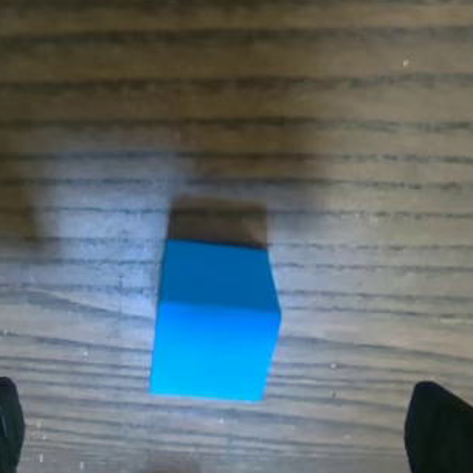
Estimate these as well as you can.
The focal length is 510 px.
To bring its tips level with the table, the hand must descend 4.0 cm.
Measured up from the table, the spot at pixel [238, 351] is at 2.8 cm.
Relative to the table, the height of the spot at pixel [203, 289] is 2.1 cm.
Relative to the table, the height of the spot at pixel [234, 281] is 1.7 cm.
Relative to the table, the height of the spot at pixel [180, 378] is 2.8 cm.
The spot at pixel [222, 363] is 2.8 cm above the table.
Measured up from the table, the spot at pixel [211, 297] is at 2.4 cm.
